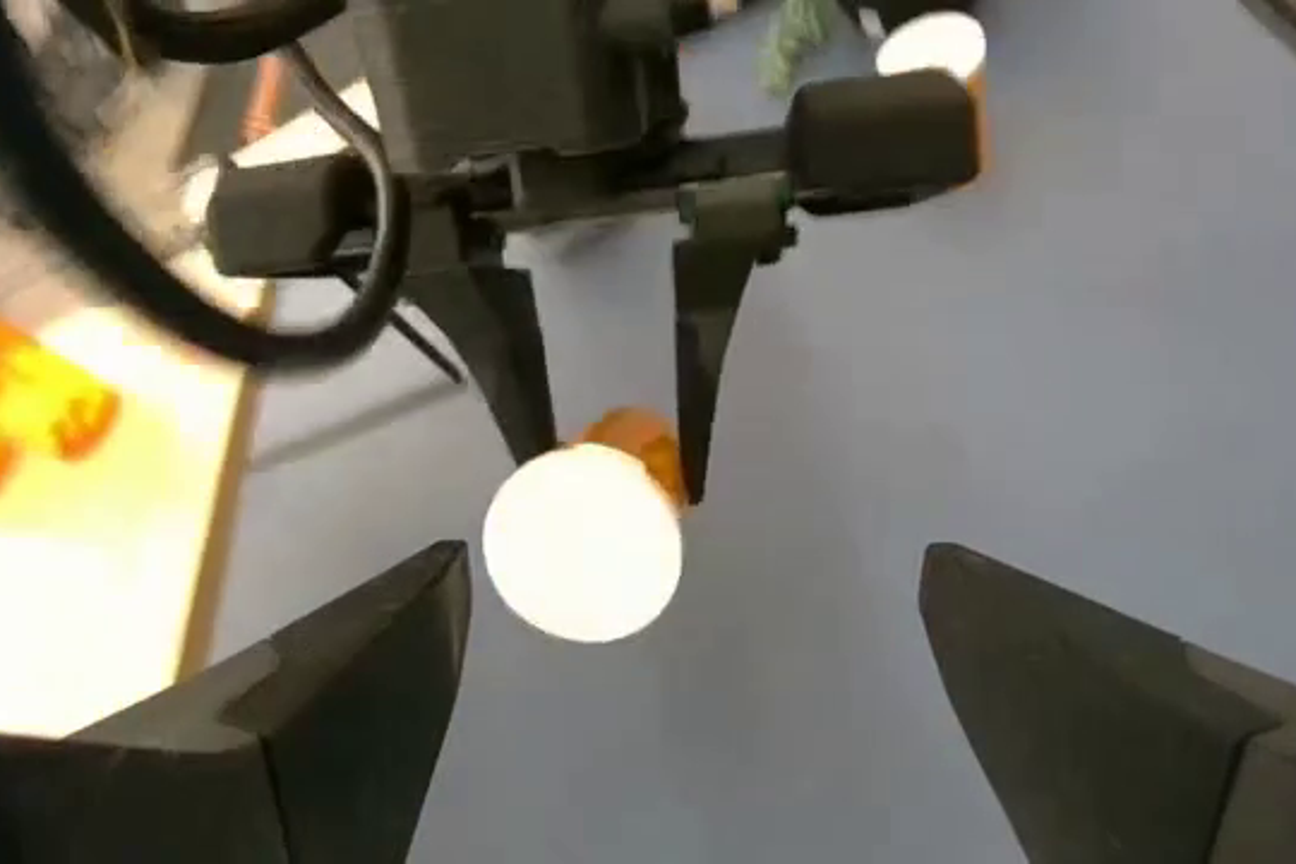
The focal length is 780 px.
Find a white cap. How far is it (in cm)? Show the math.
Position in the image: (582, 524)
Edges: (552, 451), (615, 640)
Apparent size = √((615 − 552)² + (640 − 451)²) = 199 px
Actual size ≈ 4.6 cm
Depth = focal length × actual size ÷ apparent size = 780 × 4.6 ÷ 199 = 18.0 cm
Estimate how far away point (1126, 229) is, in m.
0.335
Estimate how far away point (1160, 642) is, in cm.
7.4
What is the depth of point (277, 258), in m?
0.193
